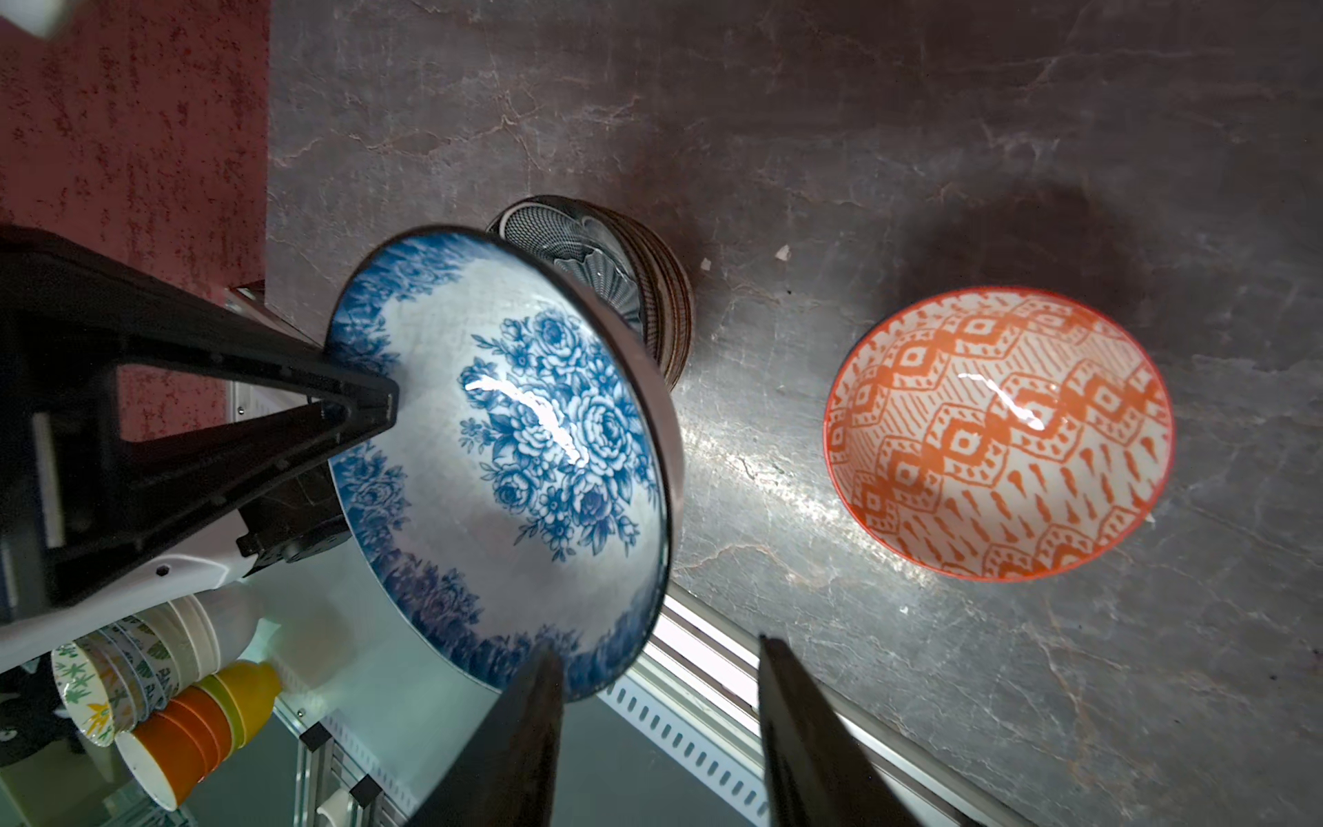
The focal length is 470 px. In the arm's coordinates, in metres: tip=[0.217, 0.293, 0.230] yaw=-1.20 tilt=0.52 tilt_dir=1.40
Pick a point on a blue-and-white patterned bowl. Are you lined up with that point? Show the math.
Blue-and-white patterned bowl: pixel (512, 501)
Where the gripper would land: (812, 424)
Error right in the image ≈ -0.081 m
Error up in the image ≈ 0.002 m
Image right, in the arm's axes = (cos(yaw), sin(yaw)) = (cos(-1.20), sin(-1.20)) = (0.362, -0.932)
Image up, in the arm's axes = (-sin(yaw), cos(yaw)) = (0.932, 0.362)
Move = error right · image right + error up · image up = -0.081 · (0.362, -0.932) + 0.002 · (0.932, 0.362) = (-0.027, 0.076) m
New position = tip + move = (0.217, 0.293) + (-0.027, 0.076) = (0.190, 0.369) m
Length of the move = √((-0.027)² + 0.076²) = 0.081 m
Lined up (within 0.02 m)? 0.081 ≥ 0.02, so no
